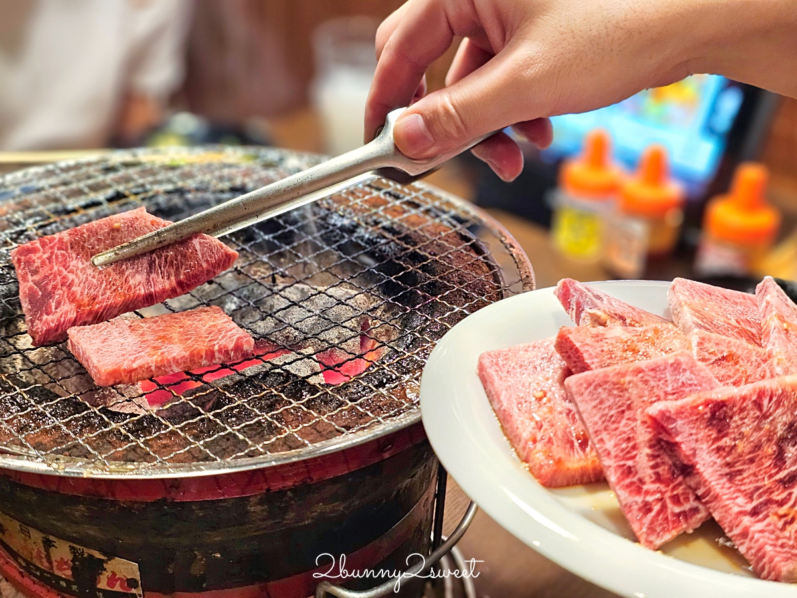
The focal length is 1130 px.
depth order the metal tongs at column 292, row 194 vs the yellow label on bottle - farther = yellow label on bottle
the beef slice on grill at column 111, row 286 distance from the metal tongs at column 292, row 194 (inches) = 3.1
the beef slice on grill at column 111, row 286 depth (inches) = 17.5
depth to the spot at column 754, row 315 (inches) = 16.8
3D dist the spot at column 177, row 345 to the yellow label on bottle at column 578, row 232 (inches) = 15.9
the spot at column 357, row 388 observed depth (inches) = 16.7
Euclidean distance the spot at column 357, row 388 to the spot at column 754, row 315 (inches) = 6.0
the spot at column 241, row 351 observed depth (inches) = 17.0
